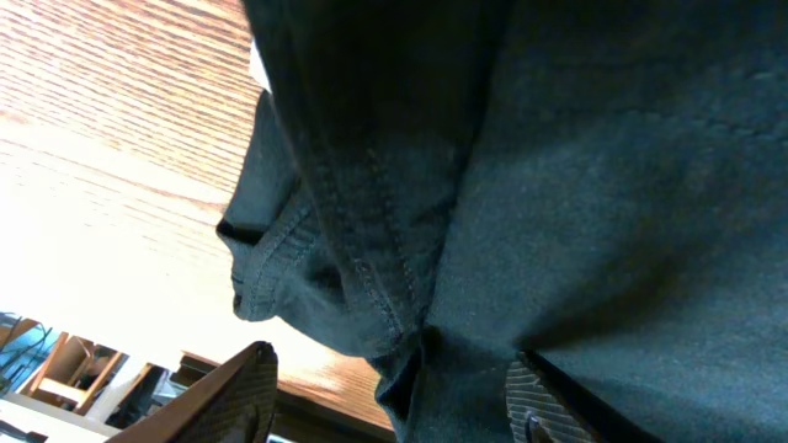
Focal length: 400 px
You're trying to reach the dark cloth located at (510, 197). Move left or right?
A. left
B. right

B

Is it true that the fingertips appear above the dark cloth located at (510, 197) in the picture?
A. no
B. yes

A

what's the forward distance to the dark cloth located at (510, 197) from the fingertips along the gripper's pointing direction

1.0 centimetres.

